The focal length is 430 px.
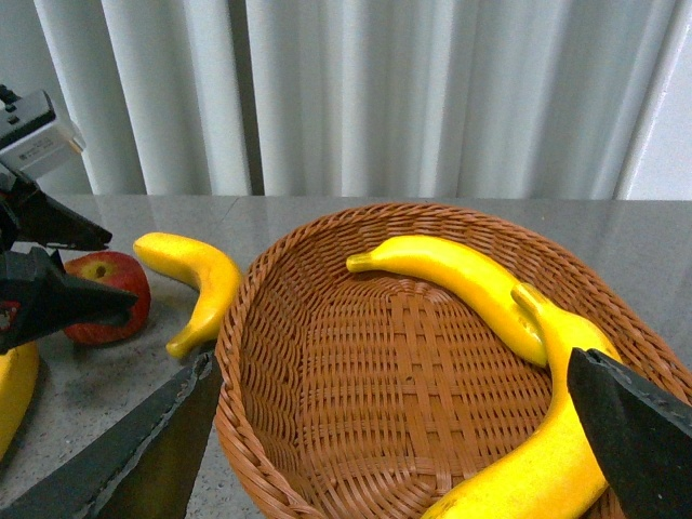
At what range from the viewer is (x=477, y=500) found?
0.179 meters

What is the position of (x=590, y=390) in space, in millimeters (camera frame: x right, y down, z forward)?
(53, 27, 92)

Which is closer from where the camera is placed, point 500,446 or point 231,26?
point 500,446

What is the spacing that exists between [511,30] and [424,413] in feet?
1.643

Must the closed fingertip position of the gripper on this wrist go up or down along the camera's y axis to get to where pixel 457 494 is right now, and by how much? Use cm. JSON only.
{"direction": "down", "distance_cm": 7.7}

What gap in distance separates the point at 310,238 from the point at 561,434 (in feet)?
0.775

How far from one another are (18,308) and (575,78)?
0.648 metres

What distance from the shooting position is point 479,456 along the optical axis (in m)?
0.240

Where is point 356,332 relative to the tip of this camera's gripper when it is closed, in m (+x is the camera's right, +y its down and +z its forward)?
(-0.001, 0.030, 0.233)

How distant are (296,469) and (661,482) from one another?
0.607 feet

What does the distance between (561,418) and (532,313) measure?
84mm

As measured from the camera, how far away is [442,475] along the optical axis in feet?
0.758

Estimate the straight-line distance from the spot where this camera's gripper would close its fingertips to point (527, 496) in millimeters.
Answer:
129

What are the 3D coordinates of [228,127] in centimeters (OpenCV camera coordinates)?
(-16.1, -18.8, 58.4)

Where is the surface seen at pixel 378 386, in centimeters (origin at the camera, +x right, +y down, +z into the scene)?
(2.1, 8.1, 28.6)

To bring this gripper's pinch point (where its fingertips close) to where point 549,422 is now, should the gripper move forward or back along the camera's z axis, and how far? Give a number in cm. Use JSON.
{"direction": "forward", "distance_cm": 12.0}

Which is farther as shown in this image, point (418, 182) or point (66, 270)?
point (418, 182)

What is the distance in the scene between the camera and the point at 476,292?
33.7cm

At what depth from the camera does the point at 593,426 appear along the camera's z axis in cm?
9.1

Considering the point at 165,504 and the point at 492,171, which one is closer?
the point at 165,504

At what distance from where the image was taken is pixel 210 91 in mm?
565

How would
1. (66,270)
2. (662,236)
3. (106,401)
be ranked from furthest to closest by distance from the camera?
1. (662,236)
2. (66,270)
3. (106,401)

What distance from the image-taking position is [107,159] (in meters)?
0.614

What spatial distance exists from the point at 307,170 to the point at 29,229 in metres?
0.411

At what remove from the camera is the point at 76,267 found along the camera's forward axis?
322 millimetres

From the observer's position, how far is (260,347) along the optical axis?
273mm

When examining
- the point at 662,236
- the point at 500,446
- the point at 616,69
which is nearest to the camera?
the point at 500,446
